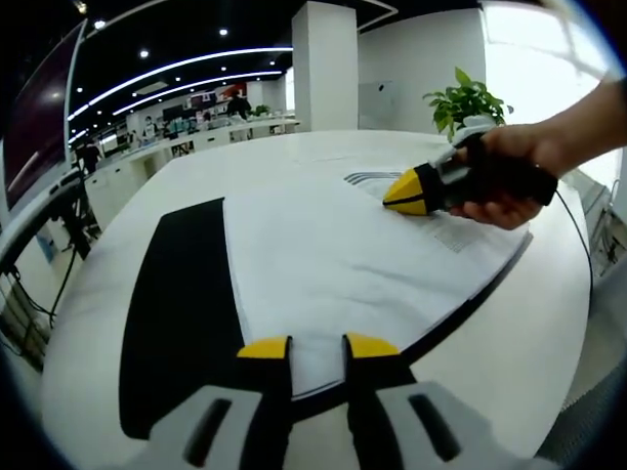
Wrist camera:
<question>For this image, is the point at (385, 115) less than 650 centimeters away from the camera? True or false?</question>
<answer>True.</answer>
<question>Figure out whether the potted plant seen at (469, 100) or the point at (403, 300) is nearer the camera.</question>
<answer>The point at (403, 300), I think.</answer>
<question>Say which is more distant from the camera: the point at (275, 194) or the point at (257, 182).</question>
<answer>The more distant is the point at (257, 182).</answer>
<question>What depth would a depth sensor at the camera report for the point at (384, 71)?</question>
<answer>Somewhere near 253.2 centimeters.</answer>
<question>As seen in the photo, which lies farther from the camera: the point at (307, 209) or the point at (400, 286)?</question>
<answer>That's the point at (307, 209).</answer>
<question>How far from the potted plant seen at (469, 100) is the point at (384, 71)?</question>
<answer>Straight line: 288.9 centimeters.</answer>
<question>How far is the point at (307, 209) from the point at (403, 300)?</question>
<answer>That's roughly 16.2 centimeters.</answer>
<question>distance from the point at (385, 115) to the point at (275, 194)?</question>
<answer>It's about 333.9 centimeters.</answer>
